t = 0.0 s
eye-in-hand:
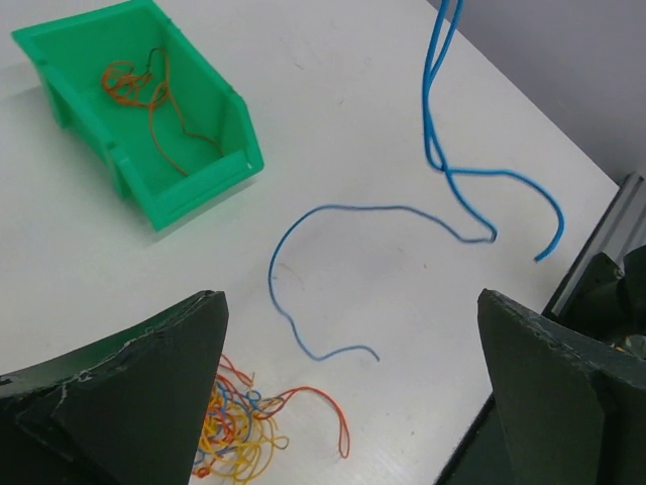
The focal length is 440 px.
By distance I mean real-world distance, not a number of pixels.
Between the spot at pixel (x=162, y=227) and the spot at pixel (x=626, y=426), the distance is 14.2 inches.
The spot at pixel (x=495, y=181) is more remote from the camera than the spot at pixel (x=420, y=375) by 5.3 inches.
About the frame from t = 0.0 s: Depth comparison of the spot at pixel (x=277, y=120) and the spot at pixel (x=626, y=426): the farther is the spot at pixel (x=277, y=120).
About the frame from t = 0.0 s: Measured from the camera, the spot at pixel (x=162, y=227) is 14.7 inches away.
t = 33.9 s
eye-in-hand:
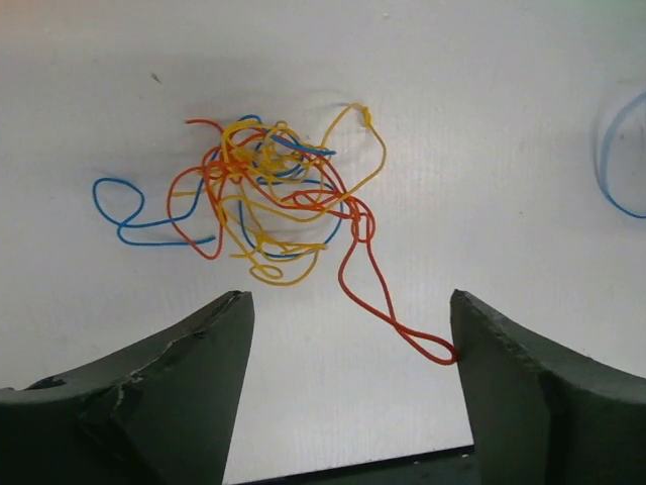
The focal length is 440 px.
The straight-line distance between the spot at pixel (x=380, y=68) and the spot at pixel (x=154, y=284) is 7.3 inches.
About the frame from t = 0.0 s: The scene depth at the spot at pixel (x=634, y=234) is 23.2 inches.
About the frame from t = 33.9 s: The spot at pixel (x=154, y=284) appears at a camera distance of 10.5 inches.
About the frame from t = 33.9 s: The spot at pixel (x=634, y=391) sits 2.4 inches from the camera.
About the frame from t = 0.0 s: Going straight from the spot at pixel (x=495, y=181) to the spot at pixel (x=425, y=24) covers 10.7 inches.
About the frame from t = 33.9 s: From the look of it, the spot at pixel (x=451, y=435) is 12.7 inches from the camera.
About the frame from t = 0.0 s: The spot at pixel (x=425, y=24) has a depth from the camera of 25.2 inches.
